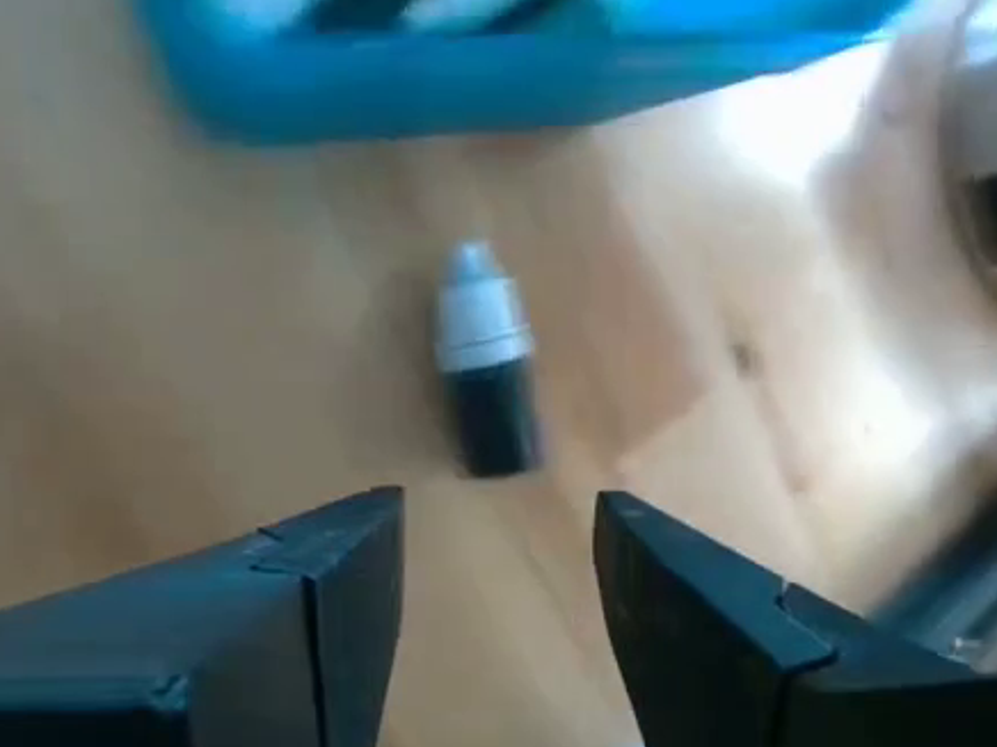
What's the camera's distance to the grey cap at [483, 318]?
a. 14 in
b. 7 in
b. 7 in
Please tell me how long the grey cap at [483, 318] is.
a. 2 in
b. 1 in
b. 1 in
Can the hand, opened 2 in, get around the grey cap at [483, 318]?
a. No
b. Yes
b. Yes
